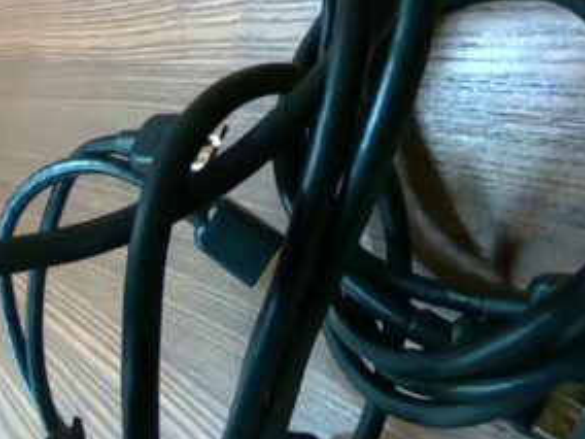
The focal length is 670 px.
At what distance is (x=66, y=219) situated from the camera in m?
0.333

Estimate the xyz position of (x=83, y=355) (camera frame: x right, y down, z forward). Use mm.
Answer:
(-106, 69, 327)

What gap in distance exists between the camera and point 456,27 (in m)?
0.172

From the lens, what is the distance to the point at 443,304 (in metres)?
0.153

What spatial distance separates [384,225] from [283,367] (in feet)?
0.253

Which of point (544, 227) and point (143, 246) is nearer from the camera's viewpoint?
point (143, 246)

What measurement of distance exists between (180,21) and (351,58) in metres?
0.168

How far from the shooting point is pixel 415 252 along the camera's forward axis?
18.3 centimetres

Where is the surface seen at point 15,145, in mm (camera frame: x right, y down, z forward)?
(-166, -45, 381)

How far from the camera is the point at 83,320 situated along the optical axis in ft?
1.067

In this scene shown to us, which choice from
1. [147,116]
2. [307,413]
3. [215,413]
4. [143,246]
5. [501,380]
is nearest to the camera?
[143,246]

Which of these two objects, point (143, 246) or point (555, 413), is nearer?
point (143, 246)

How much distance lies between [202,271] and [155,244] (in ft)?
0.511

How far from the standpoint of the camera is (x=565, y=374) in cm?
12.0

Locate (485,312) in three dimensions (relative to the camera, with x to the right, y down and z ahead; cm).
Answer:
(4.0, 2.0, 14.9)

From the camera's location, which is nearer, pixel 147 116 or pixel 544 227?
pixel 544 227

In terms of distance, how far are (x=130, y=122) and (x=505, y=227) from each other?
174 millimetres

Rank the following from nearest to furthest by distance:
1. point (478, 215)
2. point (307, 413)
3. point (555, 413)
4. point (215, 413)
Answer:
point (555, 413), point (478, 215), point (307, 413), point (215, 413)

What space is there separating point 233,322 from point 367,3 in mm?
153

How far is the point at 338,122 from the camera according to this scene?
10.3 cm

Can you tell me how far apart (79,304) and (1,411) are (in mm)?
149

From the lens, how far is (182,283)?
0.854ft

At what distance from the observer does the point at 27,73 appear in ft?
1.193
